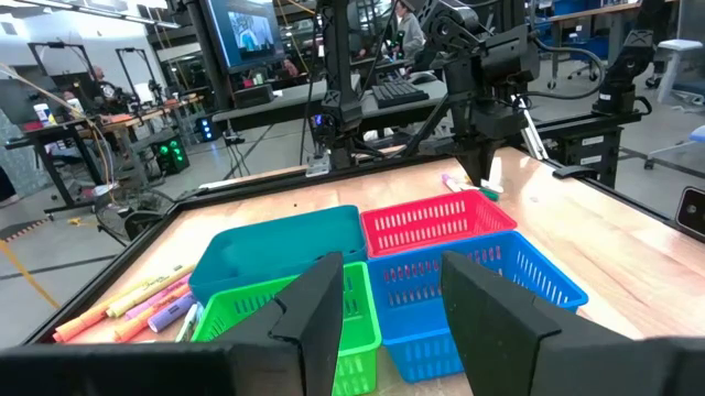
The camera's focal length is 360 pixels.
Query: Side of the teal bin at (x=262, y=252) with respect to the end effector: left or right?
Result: left
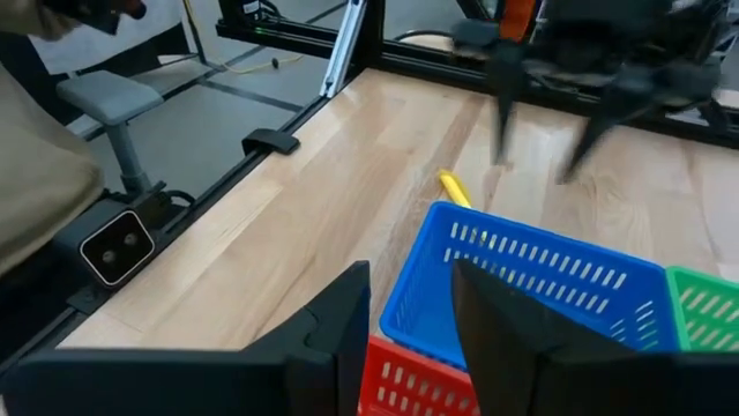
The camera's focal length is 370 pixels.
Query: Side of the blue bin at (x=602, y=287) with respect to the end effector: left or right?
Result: right
